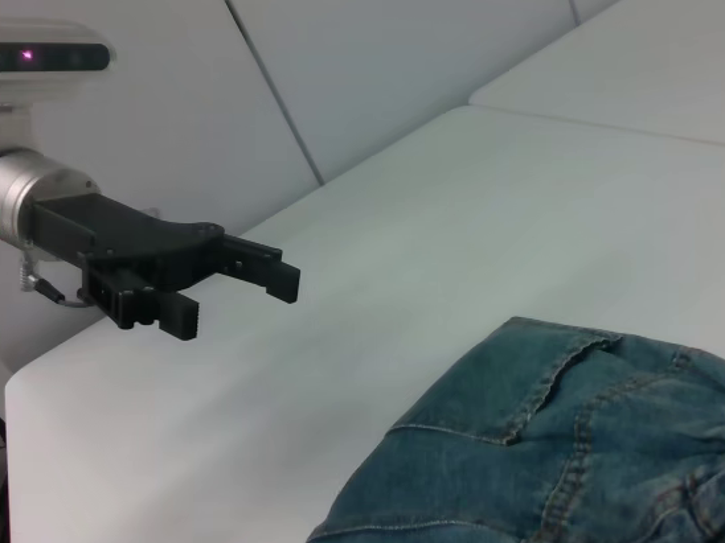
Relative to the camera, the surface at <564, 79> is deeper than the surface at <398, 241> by 163 millimetres.
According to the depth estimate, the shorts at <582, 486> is 382 millimetres from the camera.
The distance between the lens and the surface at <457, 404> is 472 millimetres.
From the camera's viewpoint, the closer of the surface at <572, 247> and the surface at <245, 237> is the surface at <572, 247>.
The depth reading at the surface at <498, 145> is 808 millimetres.
